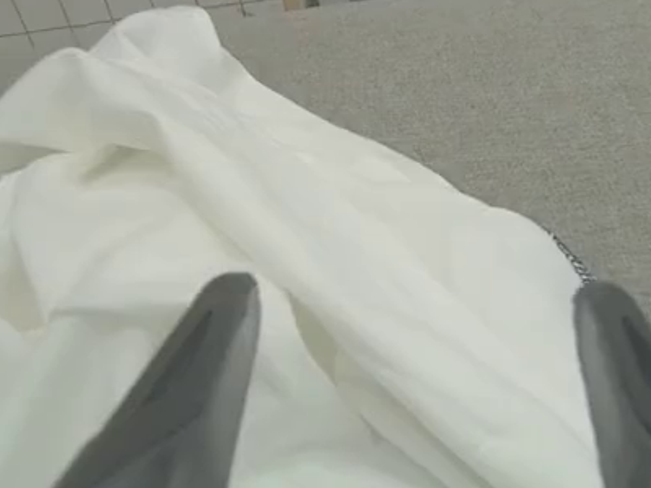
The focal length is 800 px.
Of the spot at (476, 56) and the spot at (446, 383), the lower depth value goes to the spot at (446, 383).
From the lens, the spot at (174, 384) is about 90 mm away.
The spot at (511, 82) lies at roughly 330 mm from the camera.
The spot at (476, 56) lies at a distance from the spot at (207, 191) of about 190 mm.
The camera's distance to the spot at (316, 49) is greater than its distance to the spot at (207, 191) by 171 mm.
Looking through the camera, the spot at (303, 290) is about 191 mm away.
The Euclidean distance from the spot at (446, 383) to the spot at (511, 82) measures 188 mm.
